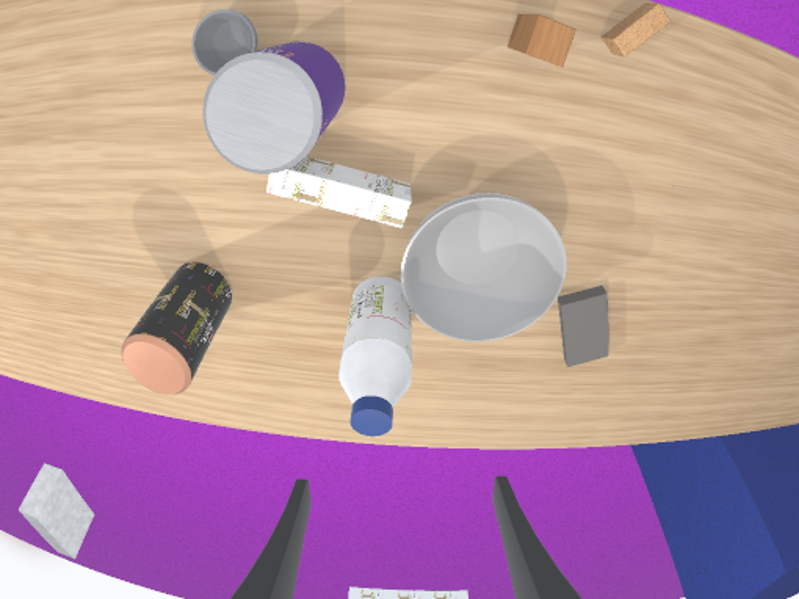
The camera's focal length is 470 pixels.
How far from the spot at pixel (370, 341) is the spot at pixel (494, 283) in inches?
5
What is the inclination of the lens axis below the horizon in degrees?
55
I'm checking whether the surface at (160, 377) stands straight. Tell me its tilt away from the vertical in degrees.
90
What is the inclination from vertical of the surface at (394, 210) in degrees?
90
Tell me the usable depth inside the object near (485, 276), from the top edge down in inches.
2
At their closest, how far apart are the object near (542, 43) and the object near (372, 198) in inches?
5
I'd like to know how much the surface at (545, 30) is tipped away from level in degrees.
0
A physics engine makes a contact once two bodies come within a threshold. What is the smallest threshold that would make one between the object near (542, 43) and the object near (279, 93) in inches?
5
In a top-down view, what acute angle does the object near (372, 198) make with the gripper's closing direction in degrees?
17
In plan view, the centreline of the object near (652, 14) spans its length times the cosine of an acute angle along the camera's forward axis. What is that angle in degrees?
45
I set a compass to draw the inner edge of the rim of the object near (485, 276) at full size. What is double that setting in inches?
5
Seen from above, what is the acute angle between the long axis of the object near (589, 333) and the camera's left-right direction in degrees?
73
